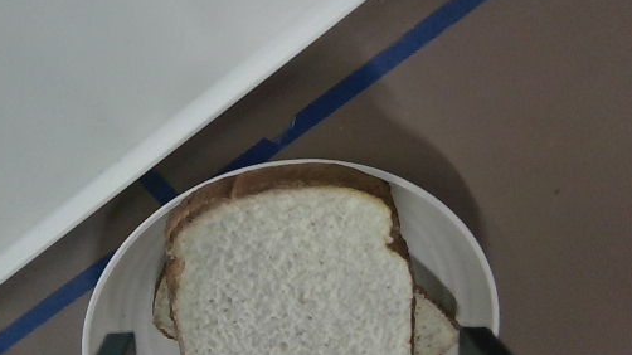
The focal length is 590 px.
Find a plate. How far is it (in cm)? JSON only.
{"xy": [447, 256], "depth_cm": 28.2}
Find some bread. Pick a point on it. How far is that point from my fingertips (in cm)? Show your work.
Where the fingertips would meet: at (294, 349), depth ≈ 16.0 cm
Bread: at (291, 278), depth ≈ 24.4 cm
Ahead = object depth - fingertip depth = 24.4 - 16.0 = 8.4 cm
Right of the fingertips ≈ 0.5 cm
Down from the fingertips ≈ 0.1 cm
Total distance = sqrt(ahead^2 + right^2 + down^2) = sqrt(8.4^2 + 0.5^2 + 0.1^2) = 8.4 cm
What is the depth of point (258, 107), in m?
0.263
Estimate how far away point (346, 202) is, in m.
0.233
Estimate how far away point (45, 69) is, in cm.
24.8
